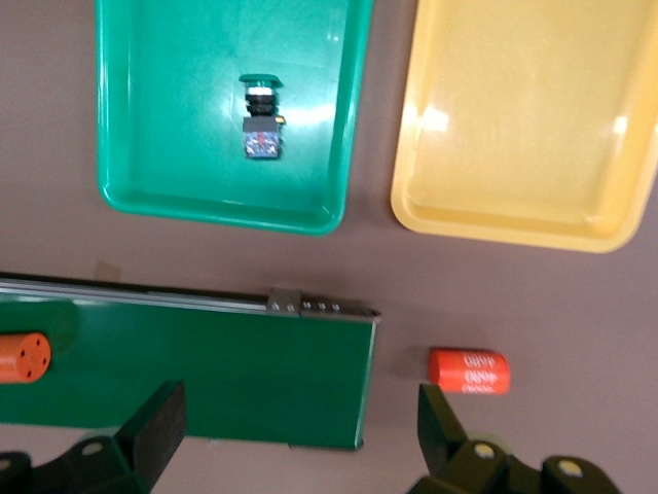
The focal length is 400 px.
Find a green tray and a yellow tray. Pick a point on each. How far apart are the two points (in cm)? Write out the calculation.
Green tray: at (175, 57), depth ≈ 39.6 cm
Yellow tray: at (526, 146), depth ≈ 42.0 cm
Offset across the image ≈ 37.4 cm
Depth offset = 42.0 - 39.6 = 2.4 cm
Straight-line distance = sqrt(offset across the image^2 + depth offset^2) = sqrt(37.4^2 + 2.4^2) = 37.5 cm
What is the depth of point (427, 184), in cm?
42.9
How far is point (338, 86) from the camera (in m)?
0.403
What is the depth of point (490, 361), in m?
0.451
